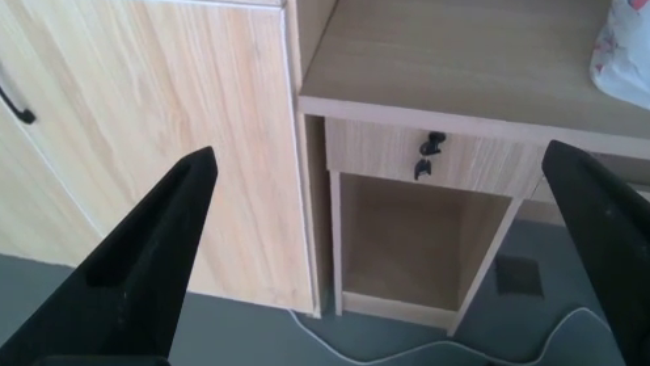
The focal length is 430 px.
1. please estimate depth for the spot at (566, 307)
[inches] Number only.
40.8
2. Can you estimate how far the spot at (232, 138) is from the spot at (181, 79) in inches? Number only.
4.1
3. Distance of the spot at (182, 135) from the lens in inches? Number only.
23.8
4. Measure how much further back the spot at (342, 110) is relative to the spot at (612, 242). [inches] Number only.
16.6
